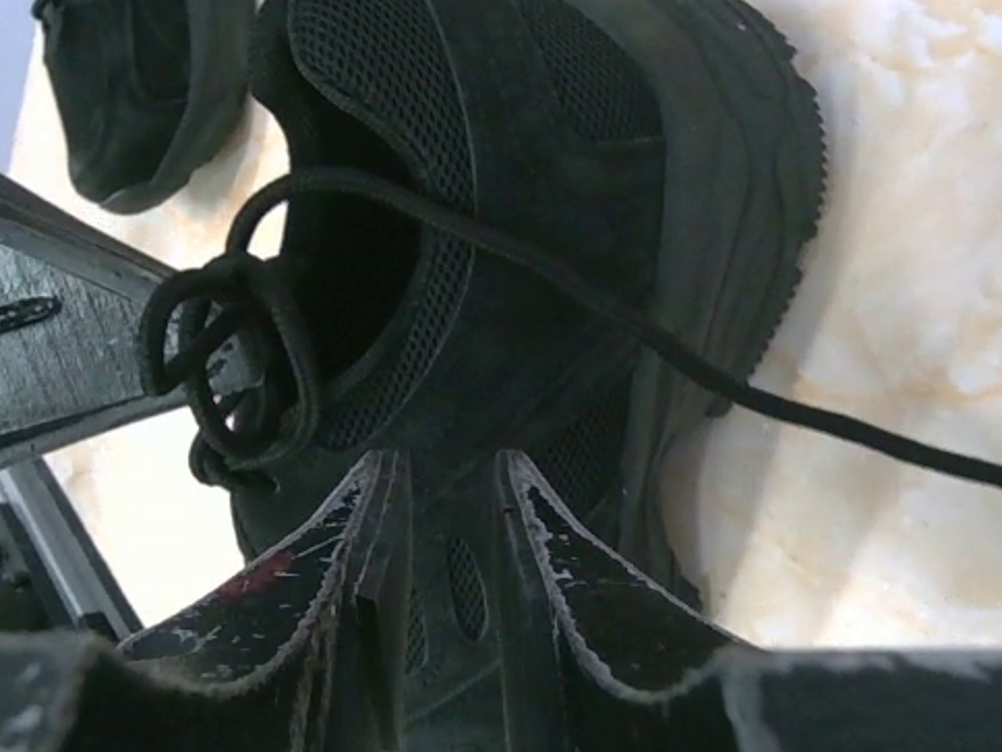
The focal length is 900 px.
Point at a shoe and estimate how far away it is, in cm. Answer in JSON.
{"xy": [551, 189], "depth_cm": 16.0}
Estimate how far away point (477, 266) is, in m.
0.16
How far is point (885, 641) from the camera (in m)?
0.19
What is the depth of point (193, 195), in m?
0.43
